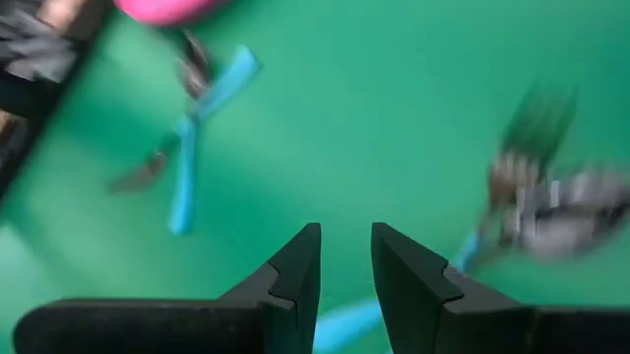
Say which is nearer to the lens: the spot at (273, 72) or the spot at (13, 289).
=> The spot at (273, 72)
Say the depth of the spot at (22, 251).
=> About 36.5 cm
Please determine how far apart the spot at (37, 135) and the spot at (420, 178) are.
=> About 46.2 cm
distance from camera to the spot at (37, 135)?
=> About 39.6 cm
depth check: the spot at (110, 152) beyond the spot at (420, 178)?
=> Yes
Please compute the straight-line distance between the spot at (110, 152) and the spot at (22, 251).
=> About 16.6 cm
